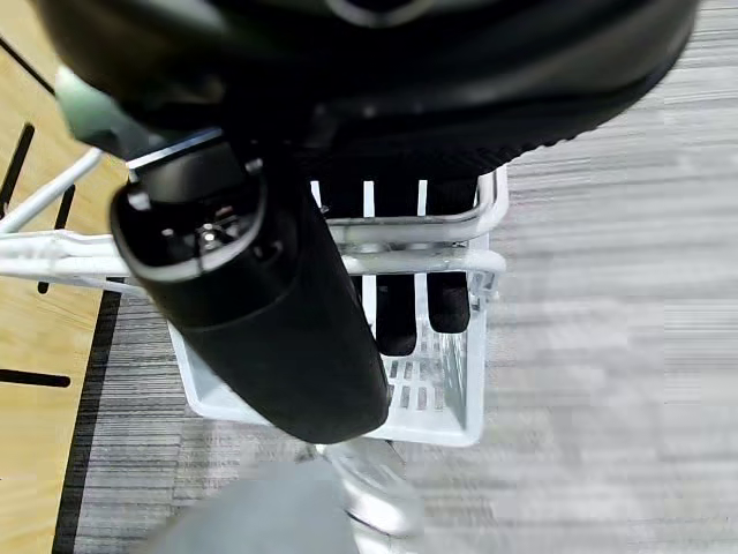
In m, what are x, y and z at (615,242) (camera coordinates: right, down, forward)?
(0.472, -0.086, 0.664)

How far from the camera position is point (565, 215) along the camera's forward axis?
2.286 ft

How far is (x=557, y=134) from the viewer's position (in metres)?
0.06

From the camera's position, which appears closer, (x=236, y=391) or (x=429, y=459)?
(x=236, y=391)

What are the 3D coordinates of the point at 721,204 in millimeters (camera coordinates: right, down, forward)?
(685, -161, 665)

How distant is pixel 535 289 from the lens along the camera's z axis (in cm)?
65.2

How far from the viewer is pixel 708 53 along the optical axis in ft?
2.63

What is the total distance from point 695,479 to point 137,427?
37.23 inches

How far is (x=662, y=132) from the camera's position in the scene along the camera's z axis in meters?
0.74

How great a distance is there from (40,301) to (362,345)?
66.3 cm

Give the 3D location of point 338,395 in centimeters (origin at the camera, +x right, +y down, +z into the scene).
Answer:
(-0.8, 2.8, 8.9)

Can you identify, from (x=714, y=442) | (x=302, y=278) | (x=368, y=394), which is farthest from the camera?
(x=714, y=442)

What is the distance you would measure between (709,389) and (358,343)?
29.60 inches

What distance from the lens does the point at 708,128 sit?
28.69 inches

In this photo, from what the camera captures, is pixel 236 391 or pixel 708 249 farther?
pixel 708 249

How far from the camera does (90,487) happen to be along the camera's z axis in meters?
0.62

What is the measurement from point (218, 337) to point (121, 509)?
2.563 ft

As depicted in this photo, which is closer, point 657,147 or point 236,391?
point 236,391

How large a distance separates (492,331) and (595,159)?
1.452 ft

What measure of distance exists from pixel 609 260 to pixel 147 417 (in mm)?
923

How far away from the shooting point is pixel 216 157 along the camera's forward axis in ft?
0.17

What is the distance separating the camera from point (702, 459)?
52.9 cm

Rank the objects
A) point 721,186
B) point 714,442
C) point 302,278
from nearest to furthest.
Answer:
point 302,278, point 714,442, point 721,186
